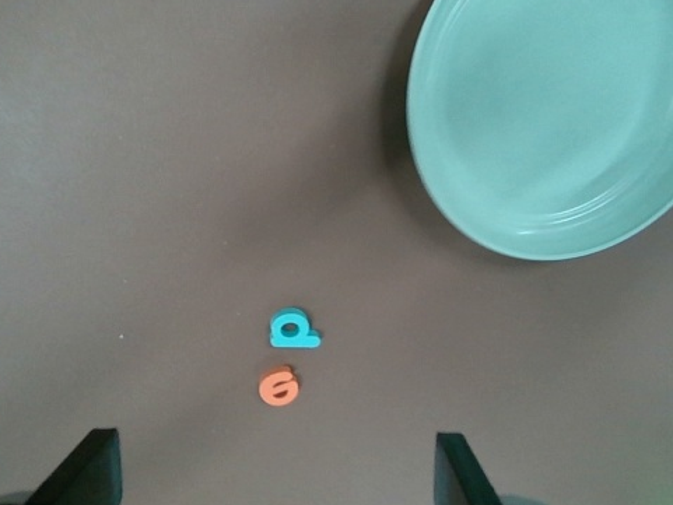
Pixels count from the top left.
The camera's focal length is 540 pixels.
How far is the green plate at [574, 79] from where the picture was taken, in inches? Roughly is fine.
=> 13 inches
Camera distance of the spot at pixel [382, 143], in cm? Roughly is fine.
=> 32 centimetres
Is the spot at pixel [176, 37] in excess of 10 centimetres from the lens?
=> yep
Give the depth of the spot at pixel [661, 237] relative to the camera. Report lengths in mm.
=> 373 millimetres
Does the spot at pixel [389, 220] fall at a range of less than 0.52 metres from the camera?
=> yep
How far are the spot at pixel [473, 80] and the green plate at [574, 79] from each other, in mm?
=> 63 millimetres
